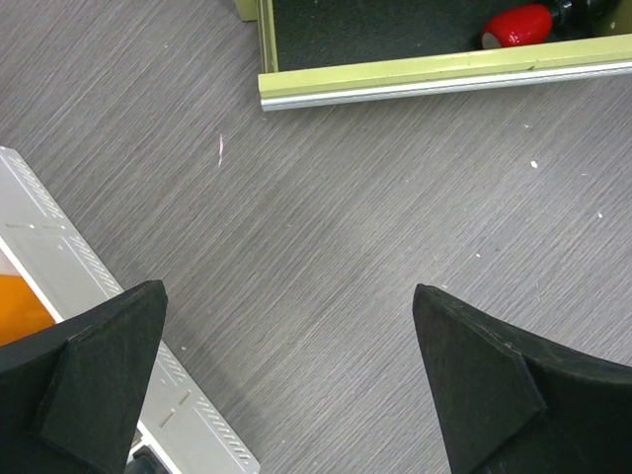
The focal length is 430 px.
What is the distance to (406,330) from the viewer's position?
1.090 feet

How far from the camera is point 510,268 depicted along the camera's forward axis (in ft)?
1.085

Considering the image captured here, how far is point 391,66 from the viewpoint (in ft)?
0.843

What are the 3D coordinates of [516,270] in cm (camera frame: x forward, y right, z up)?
(33.1, 15.2, -2.5)

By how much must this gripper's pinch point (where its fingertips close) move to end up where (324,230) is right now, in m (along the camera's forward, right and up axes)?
(0.185, 0.017, 0.024)

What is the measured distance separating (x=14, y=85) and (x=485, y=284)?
0.413 meters

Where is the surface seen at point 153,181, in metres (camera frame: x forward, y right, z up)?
(0.336, -0.131, 0.045)

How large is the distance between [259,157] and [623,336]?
0.309 metres

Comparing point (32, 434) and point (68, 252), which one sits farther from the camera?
point (68, 252)

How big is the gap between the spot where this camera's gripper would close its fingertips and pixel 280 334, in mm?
195

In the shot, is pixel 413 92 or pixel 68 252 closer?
pixel 413 92

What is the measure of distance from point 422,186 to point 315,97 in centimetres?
11.6

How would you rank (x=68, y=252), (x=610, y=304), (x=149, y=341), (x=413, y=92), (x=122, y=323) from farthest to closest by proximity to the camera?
(x=610, y=304), (x=68, y=252), (x=413, y=92), (x=149, y=341), (x=122, y=323)

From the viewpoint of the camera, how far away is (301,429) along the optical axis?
33.4 cm

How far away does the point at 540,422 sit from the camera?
0.247ft

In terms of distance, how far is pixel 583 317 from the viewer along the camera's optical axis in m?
0.330

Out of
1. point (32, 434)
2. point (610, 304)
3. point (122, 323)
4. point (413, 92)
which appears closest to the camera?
point (32, 434)

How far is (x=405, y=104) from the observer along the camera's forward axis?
13.09 inches

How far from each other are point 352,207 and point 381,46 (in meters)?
0.120

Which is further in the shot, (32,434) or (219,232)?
(219,232)

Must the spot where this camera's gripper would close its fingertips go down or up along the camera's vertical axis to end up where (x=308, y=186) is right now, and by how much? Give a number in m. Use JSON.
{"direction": "up", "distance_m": 0.058}

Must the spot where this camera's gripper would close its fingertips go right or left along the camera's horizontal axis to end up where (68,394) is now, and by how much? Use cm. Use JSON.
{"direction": "left", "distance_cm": 4.0}

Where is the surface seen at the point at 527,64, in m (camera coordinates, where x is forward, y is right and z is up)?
(0.258, 0.125, 0.102)

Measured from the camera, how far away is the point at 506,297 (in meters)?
0.331

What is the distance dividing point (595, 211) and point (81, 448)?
0.361m

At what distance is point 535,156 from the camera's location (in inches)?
13.01

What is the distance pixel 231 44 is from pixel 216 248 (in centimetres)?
16.2
